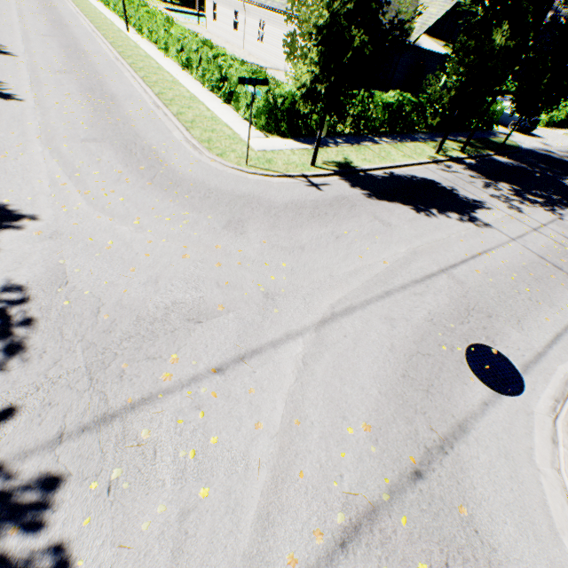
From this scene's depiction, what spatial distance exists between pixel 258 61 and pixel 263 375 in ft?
93.3

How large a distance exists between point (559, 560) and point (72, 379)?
22.7 feet

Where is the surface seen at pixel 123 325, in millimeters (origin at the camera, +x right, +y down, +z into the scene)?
(-2723, 702, 4828)

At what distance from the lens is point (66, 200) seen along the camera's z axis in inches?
269

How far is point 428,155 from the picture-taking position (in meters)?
14.1

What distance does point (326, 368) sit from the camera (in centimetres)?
492

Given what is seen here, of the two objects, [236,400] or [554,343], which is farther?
[554,343]

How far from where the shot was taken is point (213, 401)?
13.8 ft

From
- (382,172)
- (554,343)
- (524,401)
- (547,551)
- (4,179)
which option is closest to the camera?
(547,551)

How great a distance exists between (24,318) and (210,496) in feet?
13.3

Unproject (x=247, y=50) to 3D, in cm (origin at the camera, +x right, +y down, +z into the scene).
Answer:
(-350, -2219, 2695)

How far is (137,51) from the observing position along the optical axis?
60.4 ft

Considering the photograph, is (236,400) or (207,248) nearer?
(236,400)

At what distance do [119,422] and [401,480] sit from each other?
3.94 m

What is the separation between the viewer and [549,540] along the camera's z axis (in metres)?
3.74

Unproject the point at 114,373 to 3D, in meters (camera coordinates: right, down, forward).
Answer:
(-2.53, 1.34, 4.25)

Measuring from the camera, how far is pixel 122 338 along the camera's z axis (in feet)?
15.3

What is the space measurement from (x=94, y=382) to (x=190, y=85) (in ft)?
54.4

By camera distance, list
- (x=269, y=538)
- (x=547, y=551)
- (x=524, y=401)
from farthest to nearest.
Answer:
(x=524, y=401)
(x=547, y=551)
(x=269, y=538)

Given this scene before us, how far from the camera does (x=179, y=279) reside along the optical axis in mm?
5754

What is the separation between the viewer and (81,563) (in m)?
2.88

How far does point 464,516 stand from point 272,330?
3.74 m

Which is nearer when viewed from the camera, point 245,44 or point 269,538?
point 269,538
